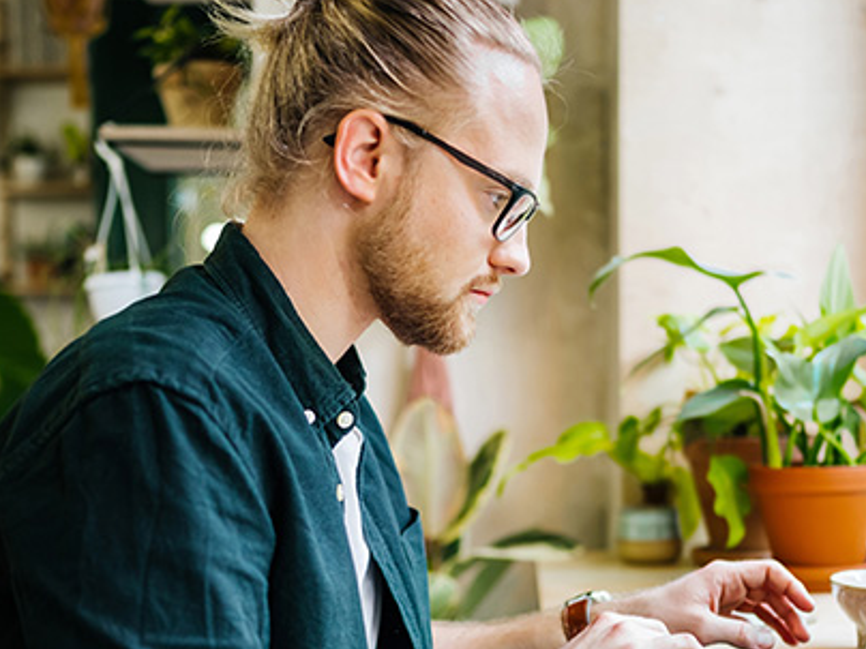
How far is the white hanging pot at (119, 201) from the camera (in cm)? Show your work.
Endpoints: (96, 140), (151, 296)
Actual size ≈ 27.4 cm
Apparent size = √((151 - 96)² + (296 - 140)²) = 165 px
Focal length ≈ 1300 px
Depth = focal length × actual size / apparent size = 1300 × 27.4 / 165 = 215.9 cm
